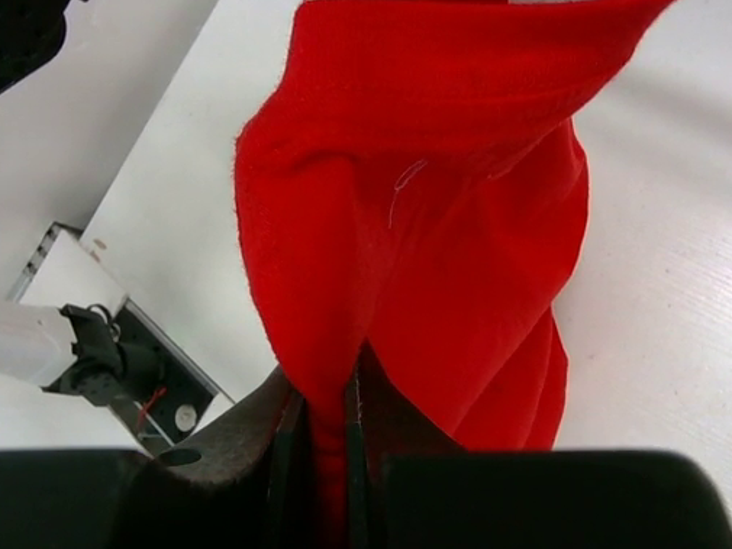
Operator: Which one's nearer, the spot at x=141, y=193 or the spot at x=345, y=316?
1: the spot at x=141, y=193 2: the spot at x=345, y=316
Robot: 2: the spot at x=345, y=316
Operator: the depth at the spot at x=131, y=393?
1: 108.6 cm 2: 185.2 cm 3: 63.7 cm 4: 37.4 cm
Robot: 3: 63.7 cm
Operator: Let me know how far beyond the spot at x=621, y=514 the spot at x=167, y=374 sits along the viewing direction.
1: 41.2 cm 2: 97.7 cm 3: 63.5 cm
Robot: 3: 63.5 cm
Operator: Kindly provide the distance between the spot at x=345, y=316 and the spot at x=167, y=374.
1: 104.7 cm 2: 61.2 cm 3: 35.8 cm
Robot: 2: 61.2 cm
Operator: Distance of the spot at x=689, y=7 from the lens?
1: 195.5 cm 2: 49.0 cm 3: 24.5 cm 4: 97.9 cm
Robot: 2: 49.0 cm
